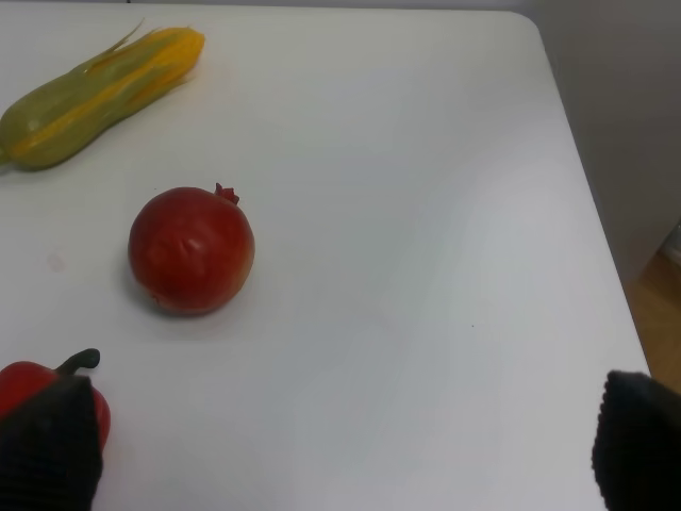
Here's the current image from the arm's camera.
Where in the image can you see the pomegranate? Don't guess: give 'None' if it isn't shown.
(192, 250)

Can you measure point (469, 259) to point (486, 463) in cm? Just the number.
13.3

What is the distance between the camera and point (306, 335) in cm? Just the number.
38.0

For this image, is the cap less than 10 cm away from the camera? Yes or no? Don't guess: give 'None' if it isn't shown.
None

